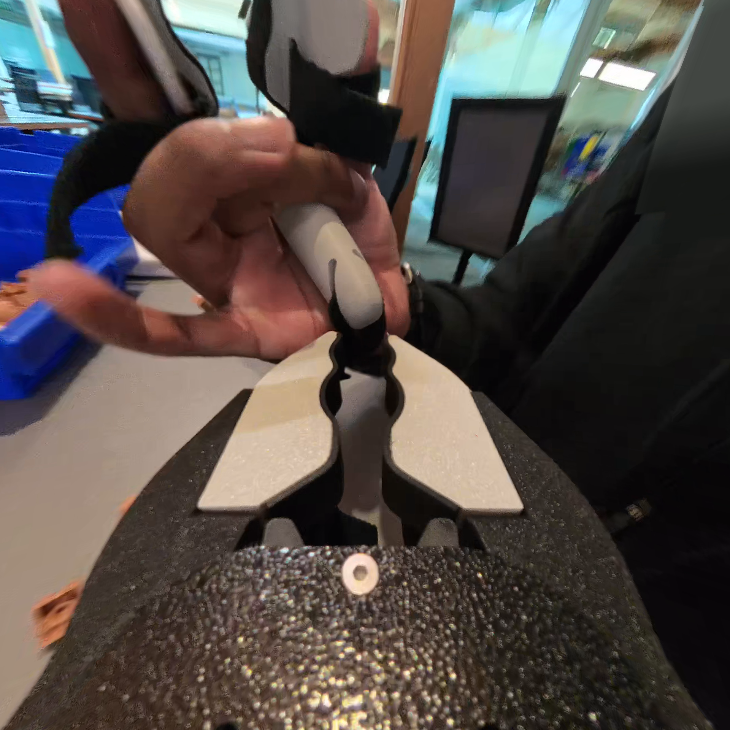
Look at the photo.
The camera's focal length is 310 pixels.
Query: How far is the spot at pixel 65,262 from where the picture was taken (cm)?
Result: 7.8 cm
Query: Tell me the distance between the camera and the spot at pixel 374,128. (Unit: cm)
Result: 12.4 cm
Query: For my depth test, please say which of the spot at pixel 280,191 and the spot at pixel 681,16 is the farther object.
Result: the spot at pixel 681,16
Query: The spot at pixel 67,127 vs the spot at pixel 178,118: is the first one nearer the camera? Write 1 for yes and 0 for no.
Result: 0
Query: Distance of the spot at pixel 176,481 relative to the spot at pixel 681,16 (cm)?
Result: 573.9 cm
